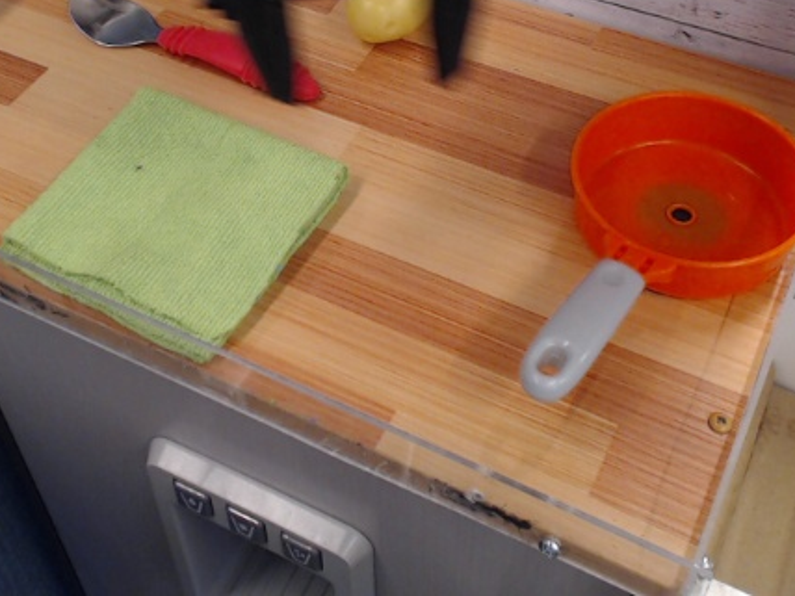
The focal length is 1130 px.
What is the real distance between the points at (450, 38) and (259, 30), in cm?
6.3
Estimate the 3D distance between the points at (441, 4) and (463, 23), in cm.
1.1
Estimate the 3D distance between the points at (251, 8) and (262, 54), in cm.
1.9
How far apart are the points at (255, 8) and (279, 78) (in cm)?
3.0
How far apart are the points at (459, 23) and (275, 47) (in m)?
0.06
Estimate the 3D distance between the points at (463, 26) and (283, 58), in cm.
6.1
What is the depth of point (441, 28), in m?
0.37
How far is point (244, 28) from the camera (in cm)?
36.3
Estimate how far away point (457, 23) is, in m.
0.37
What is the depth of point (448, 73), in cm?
38.2
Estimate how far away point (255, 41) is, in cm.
36.7
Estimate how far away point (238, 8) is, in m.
0.36
